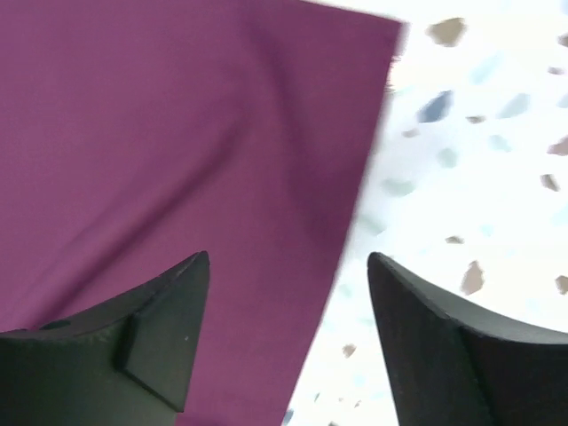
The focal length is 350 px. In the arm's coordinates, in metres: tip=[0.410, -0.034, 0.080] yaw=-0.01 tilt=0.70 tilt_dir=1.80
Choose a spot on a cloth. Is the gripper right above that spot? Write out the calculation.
Cloth: at (172, 129)
Where the gripper would land: (310, 225)
Error right in the image ≈ -0.088 m
Error up in the image ≈ 0.058 m
Image right, in the arm's axes = (cos(yaw), sin(yaw)) = (cos(-0.01), sin(-0.01)) = (1.000, -0.010)
Image up, in the arm's axes = (-sin(yaw), cos(yaw)) = (0.010, 1.000)
Move = error right × image right + error up × image up = -0.088 × (1.000, -0.010) + 0.058 × (0.010, 1.000) = (-0.087, 0.059) m
New position = tip + move = (0.410, -0.034) + (-0.087, 0.059) = (0.323, 0.025) m
Distance to move = √((-0.087)² + 0.059²) = 0.105 m
Lined up (within 0.02 m)? 0.105 ≥ 0.02, so no
